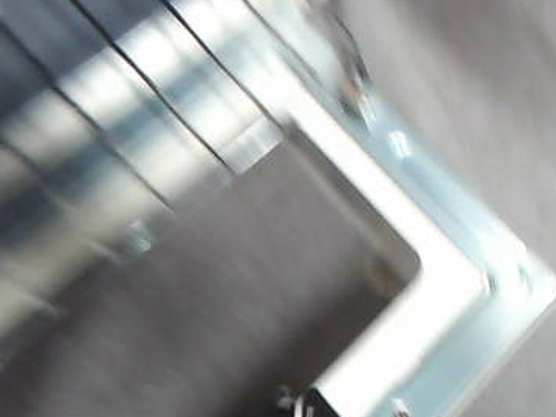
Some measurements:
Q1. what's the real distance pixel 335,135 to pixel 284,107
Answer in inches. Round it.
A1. roughly 2 in

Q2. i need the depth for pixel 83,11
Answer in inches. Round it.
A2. roughly 13 in

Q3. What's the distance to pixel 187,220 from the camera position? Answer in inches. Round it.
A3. roughly 12 in

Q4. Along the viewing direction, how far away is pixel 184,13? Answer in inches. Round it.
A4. roughly 13 in

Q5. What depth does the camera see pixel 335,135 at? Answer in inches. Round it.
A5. roughly 12 in

